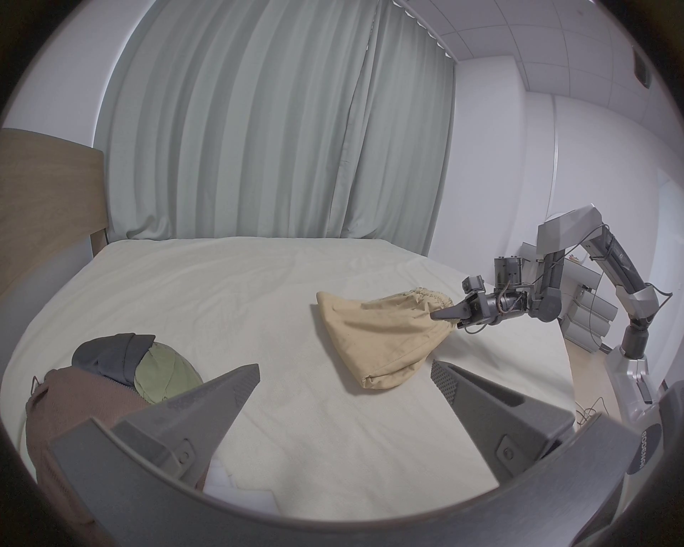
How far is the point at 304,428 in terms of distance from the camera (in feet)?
0.603

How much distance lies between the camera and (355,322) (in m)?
0.341

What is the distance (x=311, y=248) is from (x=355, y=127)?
0.902m

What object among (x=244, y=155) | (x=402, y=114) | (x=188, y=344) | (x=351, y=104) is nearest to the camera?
(x=188, y=344)

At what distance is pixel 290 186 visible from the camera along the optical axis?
104.6cm

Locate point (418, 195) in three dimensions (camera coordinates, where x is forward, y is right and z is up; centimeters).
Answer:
(167.9, 76.7, 78.5)

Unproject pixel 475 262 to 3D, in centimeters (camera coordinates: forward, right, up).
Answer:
(175.8, 146.7, 12.1)

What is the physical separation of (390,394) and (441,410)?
87 millimetres

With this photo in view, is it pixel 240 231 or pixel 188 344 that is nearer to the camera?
pixel 188 344

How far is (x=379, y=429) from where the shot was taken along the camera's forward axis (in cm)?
19.4

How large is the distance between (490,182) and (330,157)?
167.8 cm

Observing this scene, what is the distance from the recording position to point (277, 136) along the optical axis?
875 millimetres

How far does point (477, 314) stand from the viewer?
0.910 ft

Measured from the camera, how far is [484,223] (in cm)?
162.8

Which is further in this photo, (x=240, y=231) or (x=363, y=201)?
(x=363, y=201)

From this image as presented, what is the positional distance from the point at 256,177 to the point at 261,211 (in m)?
0.197

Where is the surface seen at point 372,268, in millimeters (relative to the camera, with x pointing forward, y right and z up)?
(801, 136, 23)

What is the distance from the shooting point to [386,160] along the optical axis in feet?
4.405

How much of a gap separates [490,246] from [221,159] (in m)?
2.407

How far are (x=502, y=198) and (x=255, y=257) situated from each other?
7.432 ft

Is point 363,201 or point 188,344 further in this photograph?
point 363,201

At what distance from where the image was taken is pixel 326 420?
198 millimetres

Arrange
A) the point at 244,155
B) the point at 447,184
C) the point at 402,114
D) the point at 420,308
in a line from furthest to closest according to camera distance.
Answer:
1. the point at 447,184
2. the point at 402,114
3. the point at 244,155
4. the point at 420,308
